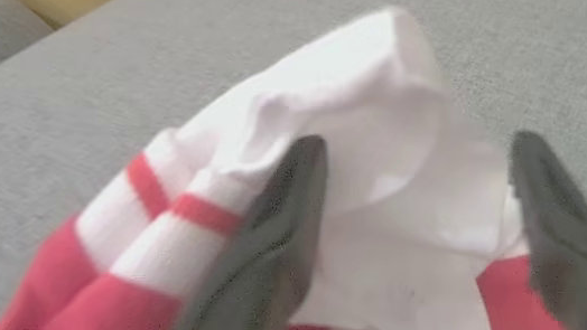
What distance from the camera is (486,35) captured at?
24.8cm

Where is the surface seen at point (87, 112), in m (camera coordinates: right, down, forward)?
(-0.085, -0.023, 0.252)

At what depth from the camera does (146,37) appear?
11.75 inches

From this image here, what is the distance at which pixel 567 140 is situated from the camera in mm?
192

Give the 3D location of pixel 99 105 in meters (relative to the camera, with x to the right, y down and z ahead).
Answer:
(-0.081, -0.026, 0.255)

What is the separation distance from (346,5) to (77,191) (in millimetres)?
157

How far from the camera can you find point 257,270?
0.079 metres

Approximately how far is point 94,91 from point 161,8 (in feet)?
0.276

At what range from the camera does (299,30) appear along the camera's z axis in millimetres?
273

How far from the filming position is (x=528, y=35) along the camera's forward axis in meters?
0.245

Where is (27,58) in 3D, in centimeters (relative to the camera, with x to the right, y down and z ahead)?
(-13.6, -5.7, 31.3)

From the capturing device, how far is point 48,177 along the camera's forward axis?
0.224 meters

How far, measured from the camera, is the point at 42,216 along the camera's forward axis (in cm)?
20.8

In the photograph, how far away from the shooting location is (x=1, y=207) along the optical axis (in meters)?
0.216
